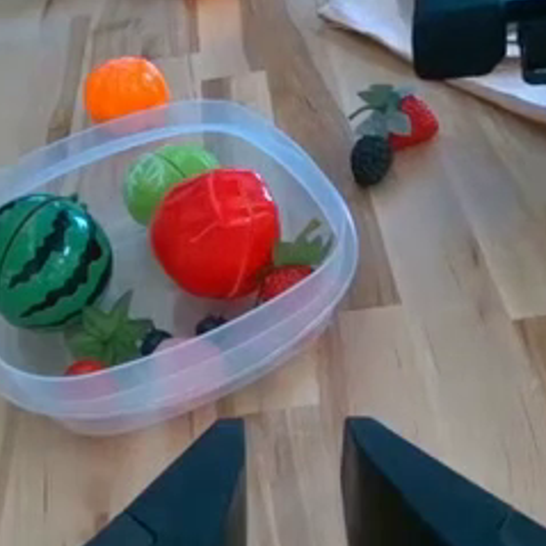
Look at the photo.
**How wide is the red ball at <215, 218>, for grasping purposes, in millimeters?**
55 millimeters

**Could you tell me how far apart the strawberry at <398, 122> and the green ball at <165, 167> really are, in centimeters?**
13.0 centimeters

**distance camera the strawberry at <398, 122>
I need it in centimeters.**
39.3 centimeters

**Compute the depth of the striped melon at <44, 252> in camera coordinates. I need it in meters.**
0.304 meters

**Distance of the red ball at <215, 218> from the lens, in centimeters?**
30.4 centimeters

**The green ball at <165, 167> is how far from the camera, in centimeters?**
35.4 centimeters

